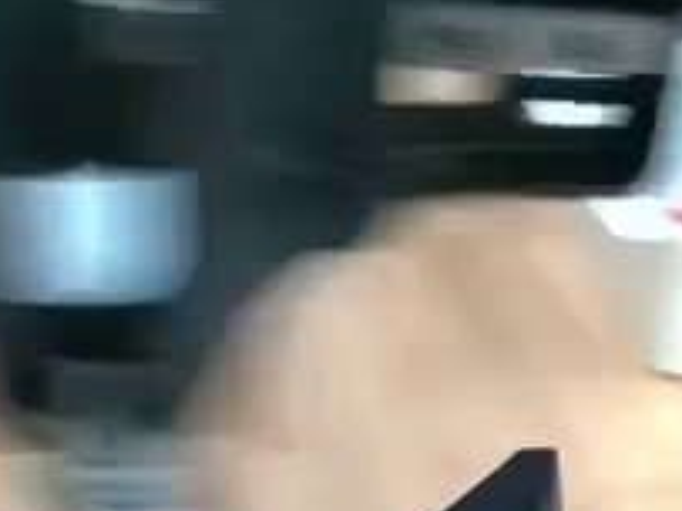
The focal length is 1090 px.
Input: Depth estimate for the spot at <21, 482>, please. (in mm) Leave out the unit.
Output: 454
Input: Estimate how far from the lens the spot at <404, 79> is. (in mm) Leave out the unit.
Output: 159
Input: Pick the farther one: the spot at <21, 42> or the spot at <586, 216>.
Output: spot at <586, 216>
Input: Work out how far the spot at <25, 42> is from the camera's viewpoint. (in mm) Leave out the unit.
Output: 132
Input: Tell me how far into the scene the spot at <438, 361> sits, measured from the camera. (in mm) Leave out the unit.
Output: 506
Input: Check: the spot at <508, 371> nearer than 400mm to camera?
Output: No
Input: Give the 3D distance separating the spot at <21, 482> and the spot at <404, 79>. (in mm) Leave out the unit.
Output: 340
